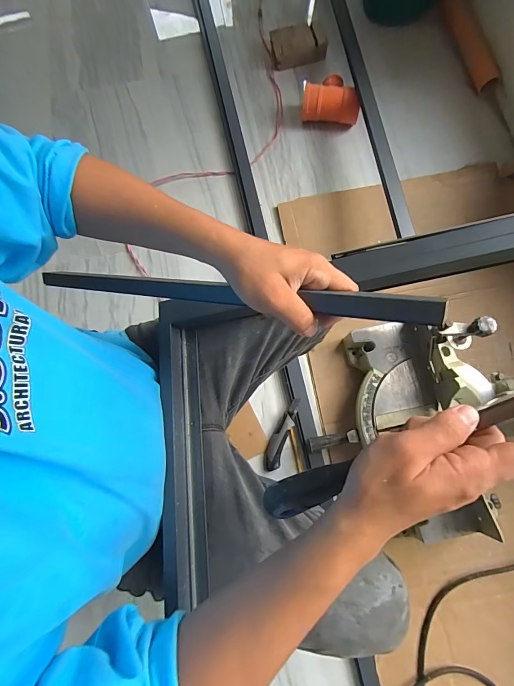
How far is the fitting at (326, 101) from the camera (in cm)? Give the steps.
Edges: (301, 103), (359, 103)
True span ≈ 16.7 cm
Span in the image = 359 - 301 = 58 px
Focal length ≈ 350 px
Distance from the camera = focal length * true span / span in the image = 350 * 16.7 / 58 = 100.8 cm
